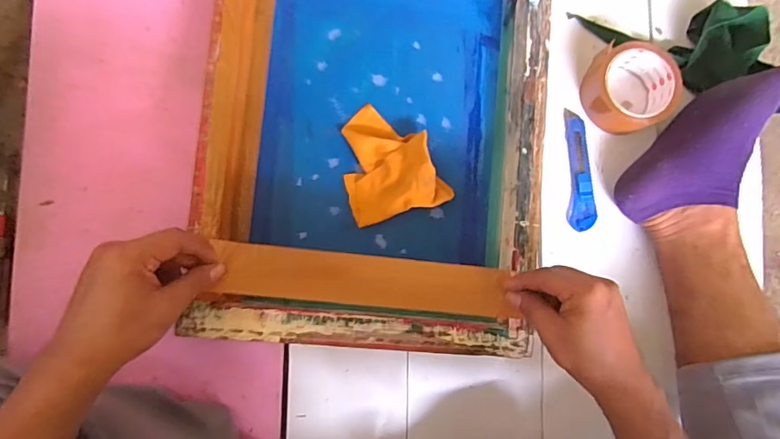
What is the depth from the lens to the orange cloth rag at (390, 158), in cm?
54.5
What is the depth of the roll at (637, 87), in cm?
57.6
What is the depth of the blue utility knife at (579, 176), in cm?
58.6
